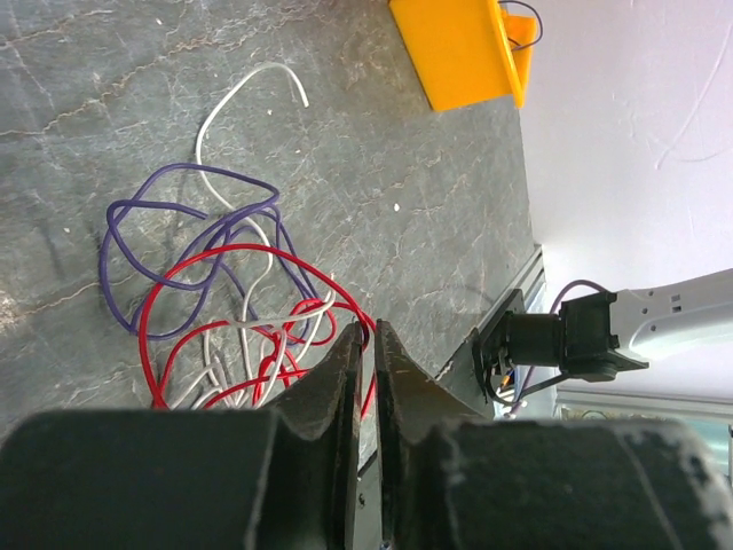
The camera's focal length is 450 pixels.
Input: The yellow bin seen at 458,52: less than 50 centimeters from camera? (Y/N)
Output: Y
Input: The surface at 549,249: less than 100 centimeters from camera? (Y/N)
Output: Y
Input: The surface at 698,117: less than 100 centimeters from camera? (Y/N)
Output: Y
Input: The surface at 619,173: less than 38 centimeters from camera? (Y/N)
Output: N
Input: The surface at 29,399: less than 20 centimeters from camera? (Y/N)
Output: Y
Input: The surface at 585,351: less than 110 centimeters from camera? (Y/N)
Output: Y
